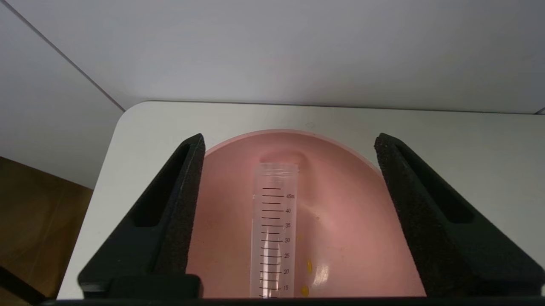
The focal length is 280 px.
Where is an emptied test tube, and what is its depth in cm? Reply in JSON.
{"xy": [273, 237], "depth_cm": 17.4}
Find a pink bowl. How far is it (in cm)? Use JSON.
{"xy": [340, 204], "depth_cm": 19.3}
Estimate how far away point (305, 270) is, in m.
0.204
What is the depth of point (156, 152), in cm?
26.1
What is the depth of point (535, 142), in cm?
23.3
